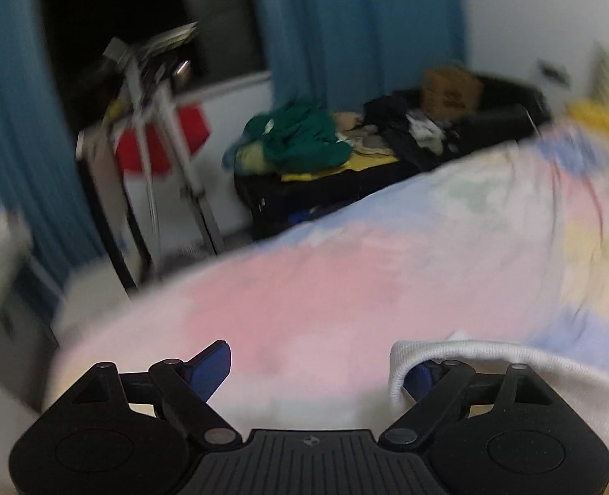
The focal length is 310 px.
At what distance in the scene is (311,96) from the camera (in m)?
1.519

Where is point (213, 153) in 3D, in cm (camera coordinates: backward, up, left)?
(-153.0, 50.2, 47.6)

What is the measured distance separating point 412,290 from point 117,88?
83.93 inches

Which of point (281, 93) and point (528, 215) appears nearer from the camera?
point (528, 215)

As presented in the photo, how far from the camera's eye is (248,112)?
1.504 m

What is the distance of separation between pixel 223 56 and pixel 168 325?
157.3 cm

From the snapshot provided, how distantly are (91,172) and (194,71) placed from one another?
1.104m

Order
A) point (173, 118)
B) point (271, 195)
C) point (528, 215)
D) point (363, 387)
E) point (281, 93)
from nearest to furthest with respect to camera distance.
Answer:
point (363, 387), point (528, 215), point (173, 118), point (271, 195), point (281, 93)

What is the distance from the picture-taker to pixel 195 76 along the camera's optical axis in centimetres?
146.2

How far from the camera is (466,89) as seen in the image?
1.461 m

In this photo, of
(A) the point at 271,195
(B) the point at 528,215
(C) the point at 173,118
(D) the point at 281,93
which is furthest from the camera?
(D) the point at 281,93

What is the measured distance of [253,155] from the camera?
1306 millimetres

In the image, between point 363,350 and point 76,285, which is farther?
point 76,285

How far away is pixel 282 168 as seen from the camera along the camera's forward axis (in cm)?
121.5

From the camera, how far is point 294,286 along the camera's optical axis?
1.435 feet

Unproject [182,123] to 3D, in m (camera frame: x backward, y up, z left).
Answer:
(-1.090, 0.498, 0.480)

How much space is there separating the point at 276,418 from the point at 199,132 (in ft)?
3.792

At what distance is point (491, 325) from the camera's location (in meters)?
0.325

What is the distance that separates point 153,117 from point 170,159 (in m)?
0.195

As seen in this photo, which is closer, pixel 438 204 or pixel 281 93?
pixel 438 204

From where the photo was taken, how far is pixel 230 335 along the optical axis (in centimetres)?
39.1

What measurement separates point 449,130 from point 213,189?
4.098ft

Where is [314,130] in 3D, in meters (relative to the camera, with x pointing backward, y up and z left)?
(-1.220, 0.487, -0.040)
